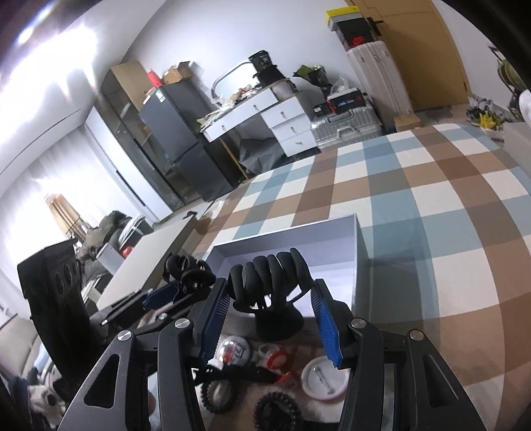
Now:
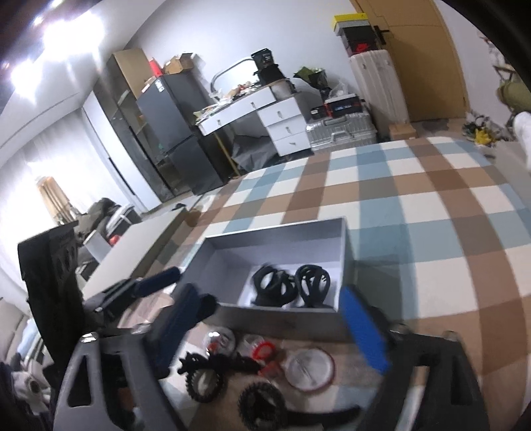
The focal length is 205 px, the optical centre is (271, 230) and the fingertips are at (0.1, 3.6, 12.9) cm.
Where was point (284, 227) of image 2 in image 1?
[295, 229]
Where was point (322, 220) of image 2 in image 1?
[333, 220]
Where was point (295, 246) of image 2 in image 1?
[307, 248]
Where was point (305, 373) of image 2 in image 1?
[322, 382]
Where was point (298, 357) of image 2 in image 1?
[315, 365]
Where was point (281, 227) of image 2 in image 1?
[292, 229]
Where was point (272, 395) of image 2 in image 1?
[288, 406]
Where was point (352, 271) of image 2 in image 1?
[367, 270]
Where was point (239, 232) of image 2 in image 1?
[249, 237]
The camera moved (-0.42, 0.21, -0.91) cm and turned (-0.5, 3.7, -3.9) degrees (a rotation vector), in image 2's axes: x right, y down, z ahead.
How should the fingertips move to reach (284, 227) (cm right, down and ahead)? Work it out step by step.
In image 1: (295, 229)
Lens distortion: small
Without the rotation = (295, 229) rotated by (0.5, -3.7, 3.9) degrees = (282, 228)
Disparity in x = 282 - 284 = -2 px, too small to triangulate
Estimated depth ≈ 21.1 cm
Right of the camera = (x - centre x) × depth / focal length = (284 - 271) × 21.1 / 205 = 1.3 cm
Down from the camera = (y - centre y) × depth / focal length = (227 - 230) × 21.1 / 205 = -0.3 cm
From the fingertips = (right, down, depth) - fingertips = (1.3, -0.3, 21.1) - (0.1, 3.6, 12.9) = (1.2, -3.9, 8.2) cm
Between the fingers? no
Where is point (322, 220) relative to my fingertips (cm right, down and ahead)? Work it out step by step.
In image 1: (333, 220)
Lens distortion: small
Without the rotation = (333, 220) rotated by (0.5, -3.7, 3.9) degrees = (319, 222)
Disparity in x = 319 - 322 = -3 px, too small to triangulate
Estimated depth ≈ 19.2 cm
Right of the camera = (x - centre x) × depth / focal length = (322 - 271) × 19.2 / 205 = 4.8 cm
Down from the camera = (y - centre y) × depth / focal length = (220 - 230) × 19.2 / 205 = -0.9 cm
From the fingertips = (right, down, depth) - fingertips = (4.8, -0.9, 19.2) - (0.1, 3.6, 12.9) = (4.7, -4.5, 6.3) cm
Between the fingers? no
